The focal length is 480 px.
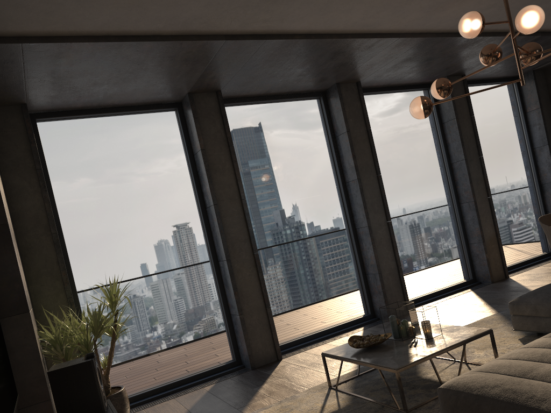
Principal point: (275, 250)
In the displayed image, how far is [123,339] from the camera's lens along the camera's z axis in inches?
189

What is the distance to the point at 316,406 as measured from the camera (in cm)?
355

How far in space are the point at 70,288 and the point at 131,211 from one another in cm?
102

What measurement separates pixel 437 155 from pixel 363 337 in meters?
3.99

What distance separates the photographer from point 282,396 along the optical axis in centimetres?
401

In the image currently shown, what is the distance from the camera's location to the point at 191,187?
523cm

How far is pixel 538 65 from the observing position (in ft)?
24.0

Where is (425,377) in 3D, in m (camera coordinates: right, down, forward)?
(1.15, 0.98, 3.64)

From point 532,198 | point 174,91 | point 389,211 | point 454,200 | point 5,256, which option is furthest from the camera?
point 532,198

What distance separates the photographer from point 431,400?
10.4 ft

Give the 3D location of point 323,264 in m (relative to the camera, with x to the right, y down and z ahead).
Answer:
(0.60, 0.18, 5.90)

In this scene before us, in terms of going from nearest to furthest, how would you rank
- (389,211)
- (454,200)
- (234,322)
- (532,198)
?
(234,322) → (389,211) → (454,200) → (532,198)

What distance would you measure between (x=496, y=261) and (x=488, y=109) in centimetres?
244

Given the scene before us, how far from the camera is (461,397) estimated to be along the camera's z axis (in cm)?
244

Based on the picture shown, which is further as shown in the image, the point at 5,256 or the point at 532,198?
the point at 532,198

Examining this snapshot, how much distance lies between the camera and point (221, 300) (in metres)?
5.24

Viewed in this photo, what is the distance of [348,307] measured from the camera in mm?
6012

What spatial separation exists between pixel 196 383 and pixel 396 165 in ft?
12.8

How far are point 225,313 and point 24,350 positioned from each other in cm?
239

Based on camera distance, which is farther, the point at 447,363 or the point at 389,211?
the point at 389,211

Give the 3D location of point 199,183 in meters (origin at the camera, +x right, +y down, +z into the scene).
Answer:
(-0.84, -0.73, 5.23)

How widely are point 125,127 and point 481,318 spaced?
4268mm

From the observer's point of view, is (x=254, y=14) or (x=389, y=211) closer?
(x=254, y=14)
